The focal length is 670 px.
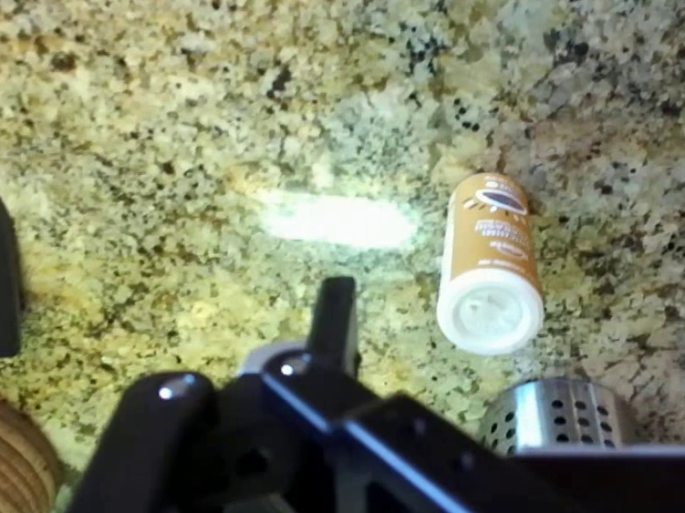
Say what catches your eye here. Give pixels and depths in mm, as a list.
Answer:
- perforated steel cylinder (566, 408): 447 mm

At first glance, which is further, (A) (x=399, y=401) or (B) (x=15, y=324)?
(B) (x=15, y=324)

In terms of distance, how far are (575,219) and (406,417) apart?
1.119 ft

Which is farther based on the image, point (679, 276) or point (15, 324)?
point (15, 324)

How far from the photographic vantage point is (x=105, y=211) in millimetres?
462

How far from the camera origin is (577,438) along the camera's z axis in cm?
42.4

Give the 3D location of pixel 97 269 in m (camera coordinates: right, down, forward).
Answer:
(-0.170, 0.009, 0.490)

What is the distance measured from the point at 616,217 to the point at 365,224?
0.158m

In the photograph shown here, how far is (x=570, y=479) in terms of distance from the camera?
8.9 cm

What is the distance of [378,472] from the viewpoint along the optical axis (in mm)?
88

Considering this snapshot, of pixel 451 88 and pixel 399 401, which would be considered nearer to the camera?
pixel 399 401

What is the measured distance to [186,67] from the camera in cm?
39.6

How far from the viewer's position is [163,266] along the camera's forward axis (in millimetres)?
479

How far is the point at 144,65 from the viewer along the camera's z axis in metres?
0.400

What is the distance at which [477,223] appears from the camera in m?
0.344

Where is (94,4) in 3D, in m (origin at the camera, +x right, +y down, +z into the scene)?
(-0.136, -0.140, 0.386)

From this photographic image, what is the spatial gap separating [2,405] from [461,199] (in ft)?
1.396

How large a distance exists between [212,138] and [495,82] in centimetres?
17.3
